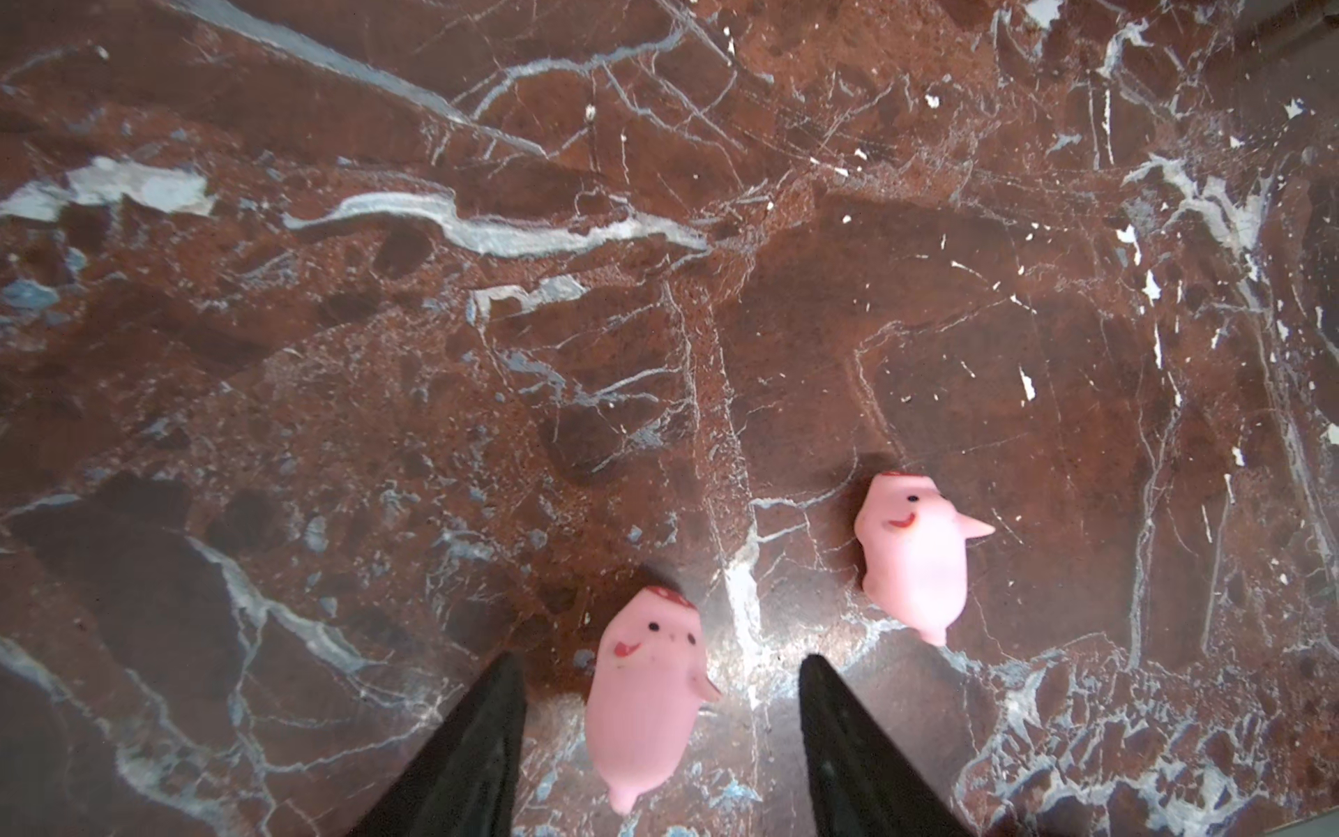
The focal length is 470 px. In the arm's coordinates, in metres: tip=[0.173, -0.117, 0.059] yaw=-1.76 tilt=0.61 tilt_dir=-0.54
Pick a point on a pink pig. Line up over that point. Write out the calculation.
Pink pig: at (653, 687)
Where the gripper would land: (633, 631)
Offset right in the image ≈ 0.004 m
Offset up in the image ≈ -0.011 m
Image right, in the arm's axes = (cos(yaw), sin(yaw)) = (cos(-1.76), sin(-1.76)) = (-0.188, -0.982)
Image up, in the arm's axes = (-sin(yaw), cos(yaw)) = (0.982, -0.188)
Move = offset right × image right + offset up × image up = 0.004 × (-0.188, -0.982) + (-0.011) × (0.982, -0.188) = (-0.012, -0.002) m
Target = tip + move = (0.173, -0.117) + (-0.012, -0.002) = (0.161, -0.119) m
Distance to move = √((-0.012)² + (-0.002)²) = 0.012 m
Lined up before the move (within 0.02 m)? 0.012 < 0.02, so yes
